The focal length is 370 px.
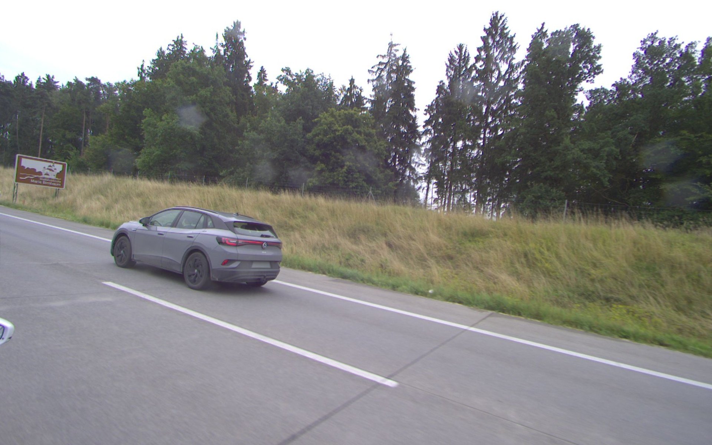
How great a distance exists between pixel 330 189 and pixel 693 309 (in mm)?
23823

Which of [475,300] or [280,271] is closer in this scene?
[280,271]

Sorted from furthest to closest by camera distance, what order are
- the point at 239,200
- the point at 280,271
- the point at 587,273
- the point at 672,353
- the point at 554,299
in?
the point at 239,200 → the point at 587,273 → the point at 554,299 → the point at 672,353 → the point at 280,271

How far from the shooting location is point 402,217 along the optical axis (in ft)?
64.0

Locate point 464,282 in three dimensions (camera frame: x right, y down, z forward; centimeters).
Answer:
(395, 177, 1359)

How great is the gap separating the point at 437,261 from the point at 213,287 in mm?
10499

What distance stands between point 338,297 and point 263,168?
26580mm

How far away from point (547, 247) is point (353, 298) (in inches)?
407

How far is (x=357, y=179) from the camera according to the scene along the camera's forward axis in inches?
1226

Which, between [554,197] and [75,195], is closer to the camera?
[554,197]

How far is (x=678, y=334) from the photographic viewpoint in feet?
29.2

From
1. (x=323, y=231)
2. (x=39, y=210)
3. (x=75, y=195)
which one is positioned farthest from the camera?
(x=75, y=195)

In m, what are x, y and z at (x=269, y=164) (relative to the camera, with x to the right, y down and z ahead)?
(-7.41, -5.48, 30.82)

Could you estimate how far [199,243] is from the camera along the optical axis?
7.31 m

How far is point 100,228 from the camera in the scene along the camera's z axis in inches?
780

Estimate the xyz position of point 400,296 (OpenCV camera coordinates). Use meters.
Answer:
(1.20, 1.73, 10.24)

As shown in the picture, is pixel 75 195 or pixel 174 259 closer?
pixel 174 259

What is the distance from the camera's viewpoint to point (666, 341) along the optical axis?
28.5 ft

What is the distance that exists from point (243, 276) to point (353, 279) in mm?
6684

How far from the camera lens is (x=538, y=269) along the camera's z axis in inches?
560

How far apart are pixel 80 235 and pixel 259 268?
42.0ft

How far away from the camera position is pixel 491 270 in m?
14.4

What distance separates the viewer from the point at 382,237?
18.5 meters
